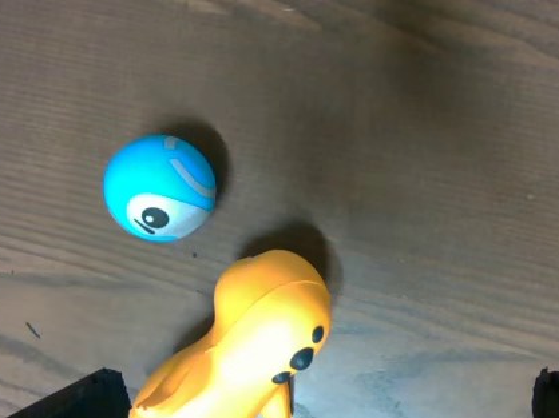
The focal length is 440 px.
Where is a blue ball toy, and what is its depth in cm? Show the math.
Position in the image: (159, 178)
Endpoints: (121, 149), (197, 226)
Size in the image = sqrt((197 - 121)**2 + (226 - 149)**2) = 108 px
Real size ~ 5.5 cm
Depth = focal length * real size / size in the image = 440 * 5.5 / 108 = 22.4 cm
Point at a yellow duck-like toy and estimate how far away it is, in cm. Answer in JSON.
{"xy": [219, 385], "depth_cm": 20.9}
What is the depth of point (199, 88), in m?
0.275
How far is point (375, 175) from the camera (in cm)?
27.3
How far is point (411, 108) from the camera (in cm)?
27.3
